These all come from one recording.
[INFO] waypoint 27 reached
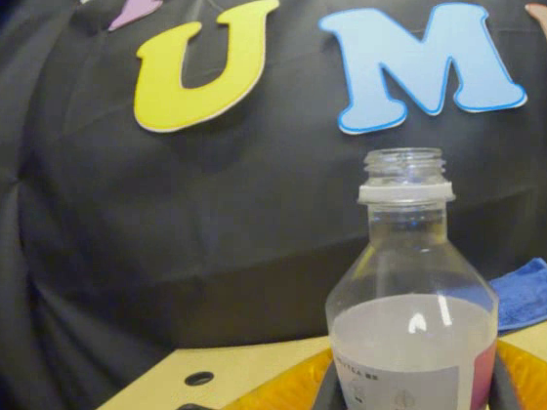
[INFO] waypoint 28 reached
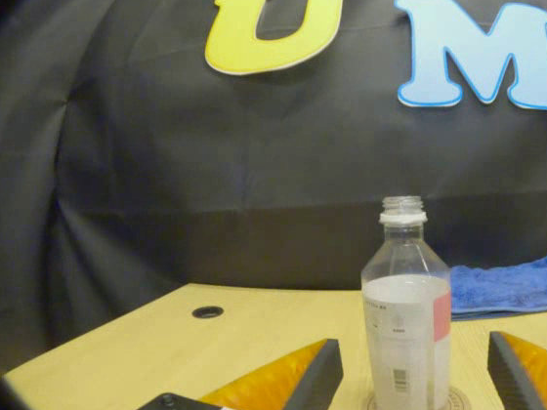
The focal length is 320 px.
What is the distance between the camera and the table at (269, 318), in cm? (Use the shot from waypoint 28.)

45.3 centimeters

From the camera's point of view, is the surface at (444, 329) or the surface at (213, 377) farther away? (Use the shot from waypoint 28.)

the surface at (213, 377)

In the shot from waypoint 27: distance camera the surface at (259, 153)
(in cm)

50.5 centimeters

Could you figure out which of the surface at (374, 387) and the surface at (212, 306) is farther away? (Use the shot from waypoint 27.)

the surface at (212, 306)

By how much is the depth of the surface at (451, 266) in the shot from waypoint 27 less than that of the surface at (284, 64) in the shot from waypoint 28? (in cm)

45.3 centimeters

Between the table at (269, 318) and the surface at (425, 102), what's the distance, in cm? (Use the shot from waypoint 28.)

46.6 centimeters

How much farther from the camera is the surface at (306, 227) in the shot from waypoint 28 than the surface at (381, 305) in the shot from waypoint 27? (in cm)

46.0 centimeters

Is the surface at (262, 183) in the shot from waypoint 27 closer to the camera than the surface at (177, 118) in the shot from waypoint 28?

yes

